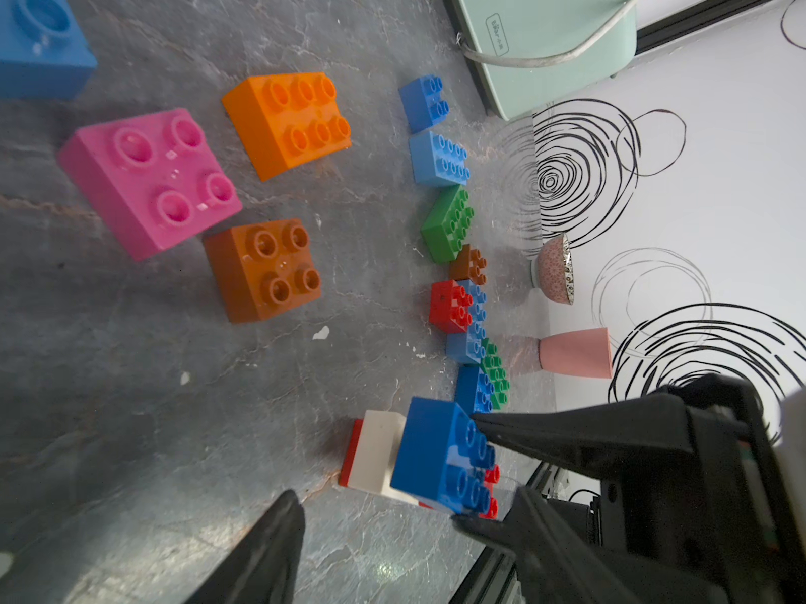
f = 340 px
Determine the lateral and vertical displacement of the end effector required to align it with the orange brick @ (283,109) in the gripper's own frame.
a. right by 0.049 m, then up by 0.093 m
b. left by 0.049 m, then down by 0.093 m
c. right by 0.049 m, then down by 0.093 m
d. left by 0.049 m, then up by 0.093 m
d
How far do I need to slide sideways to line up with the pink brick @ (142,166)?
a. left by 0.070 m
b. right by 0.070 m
a
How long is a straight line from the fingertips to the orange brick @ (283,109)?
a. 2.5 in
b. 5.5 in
b
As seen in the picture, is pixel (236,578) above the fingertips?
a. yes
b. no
b
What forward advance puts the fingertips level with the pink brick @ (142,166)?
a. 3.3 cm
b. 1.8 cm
a
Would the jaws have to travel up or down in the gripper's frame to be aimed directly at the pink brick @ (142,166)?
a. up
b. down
a
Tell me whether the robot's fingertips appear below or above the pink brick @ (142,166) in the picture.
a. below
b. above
a
